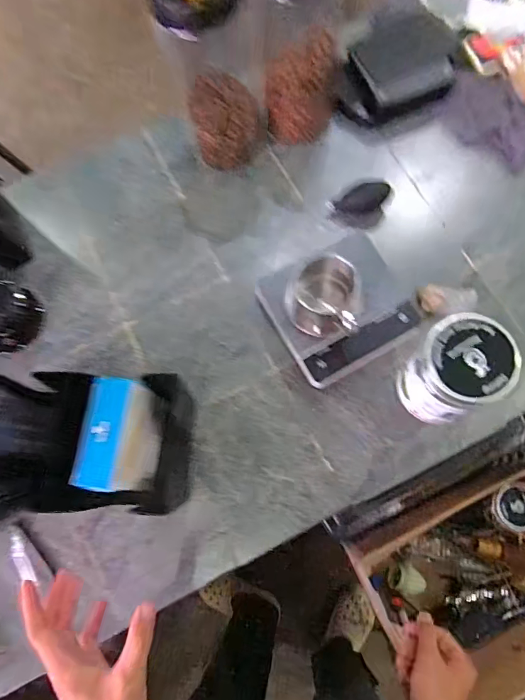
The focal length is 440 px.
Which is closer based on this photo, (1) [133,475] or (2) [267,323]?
(1) [133,475]

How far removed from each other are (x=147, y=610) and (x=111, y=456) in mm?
144

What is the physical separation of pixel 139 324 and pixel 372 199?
361 mm

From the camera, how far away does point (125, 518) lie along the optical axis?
0.519 meters

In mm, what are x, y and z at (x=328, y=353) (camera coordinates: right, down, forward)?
(81, 6, 538)

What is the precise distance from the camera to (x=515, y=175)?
626 mm

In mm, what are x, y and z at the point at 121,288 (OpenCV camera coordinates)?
(-196, -84, 624)

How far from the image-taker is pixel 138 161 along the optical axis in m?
0.671

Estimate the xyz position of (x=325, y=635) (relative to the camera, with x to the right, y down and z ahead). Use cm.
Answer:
(18.9, 84.6, 124.8)

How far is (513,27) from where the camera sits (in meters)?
0.658

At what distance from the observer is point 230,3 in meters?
0.495

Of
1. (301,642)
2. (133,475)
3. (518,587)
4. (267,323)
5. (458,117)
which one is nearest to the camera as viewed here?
(133,475)

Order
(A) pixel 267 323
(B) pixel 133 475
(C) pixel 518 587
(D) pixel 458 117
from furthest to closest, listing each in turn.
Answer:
(C) pixel 518 587, (D) pixel 458 117, (A) pixel 267 323, (B) pixel 133 475

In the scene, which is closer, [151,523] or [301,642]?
[151,523]

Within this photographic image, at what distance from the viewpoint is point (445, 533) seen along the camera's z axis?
94.6 cm

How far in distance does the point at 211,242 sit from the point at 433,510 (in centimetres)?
66.4

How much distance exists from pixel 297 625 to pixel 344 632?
0.140 meters

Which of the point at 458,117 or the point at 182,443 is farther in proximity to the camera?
the point at 458,117

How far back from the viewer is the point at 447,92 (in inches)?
25.68

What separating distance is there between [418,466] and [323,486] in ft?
1.322

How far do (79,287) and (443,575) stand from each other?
0.917 m

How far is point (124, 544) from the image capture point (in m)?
0.509

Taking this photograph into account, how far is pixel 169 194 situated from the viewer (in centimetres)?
65.4
